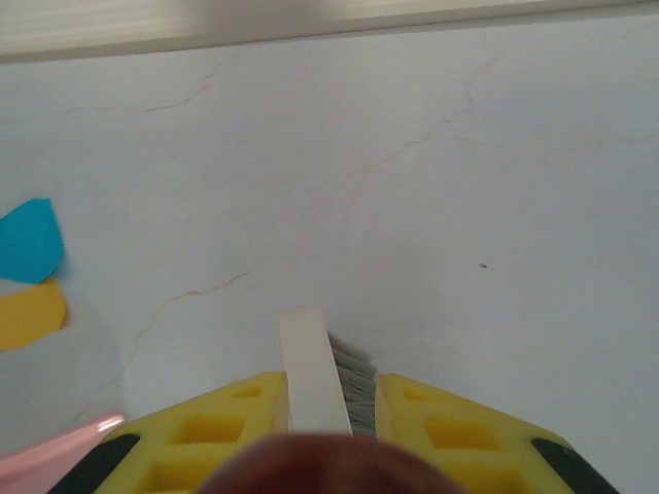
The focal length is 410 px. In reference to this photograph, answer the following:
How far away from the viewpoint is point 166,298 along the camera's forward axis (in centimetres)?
27.2

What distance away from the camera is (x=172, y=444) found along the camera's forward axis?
0.063 m

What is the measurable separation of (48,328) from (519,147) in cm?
35.4

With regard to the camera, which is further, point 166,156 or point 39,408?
point 166,156

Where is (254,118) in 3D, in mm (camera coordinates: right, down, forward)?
(-59, -104, 327)

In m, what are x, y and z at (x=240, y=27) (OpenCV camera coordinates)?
(-0.081, -0.204, 0.372)

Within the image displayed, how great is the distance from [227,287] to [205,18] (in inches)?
10.01

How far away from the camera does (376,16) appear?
14.46 inches

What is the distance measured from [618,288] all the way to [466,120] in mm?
156

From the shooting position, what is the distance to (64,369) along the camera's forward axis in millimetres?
258

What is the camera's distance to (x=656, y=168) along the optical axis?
28.1cm

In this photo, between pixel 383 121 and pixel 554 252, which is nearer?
pixel 554 252

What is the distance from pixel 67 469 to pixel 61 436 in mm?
19

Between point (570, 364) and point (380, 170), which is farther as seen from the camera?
point (380, 170)

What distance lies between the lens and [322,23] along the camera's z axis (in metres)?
0.371

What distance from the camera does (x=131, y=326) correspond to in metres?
0.266

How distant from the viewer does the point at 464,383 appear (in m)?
0.237

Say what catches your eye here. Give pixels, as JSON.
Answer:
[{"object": "brush", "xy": [309, 365]}]
